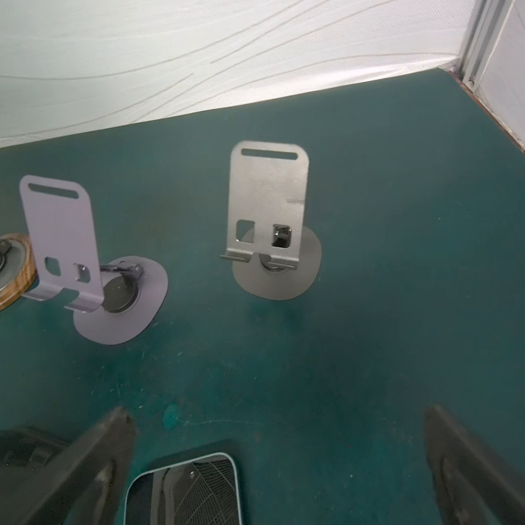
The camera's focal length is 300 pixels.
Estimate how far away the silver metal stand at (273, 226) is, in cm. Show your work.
Physical span ≈ 12.4 cm
Endpoints: (267, 298), (281, 144)
Apparent span = √((281 - 267)² + (298 - 144)²) = 155 px
Distance = focal length × physical span / apparent span = 300 × 12.4 / 155 = 24.0 cm
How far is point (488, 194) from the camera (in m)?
0.301
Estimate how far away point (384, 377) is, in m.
0.218
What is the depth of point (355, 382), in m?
0.218
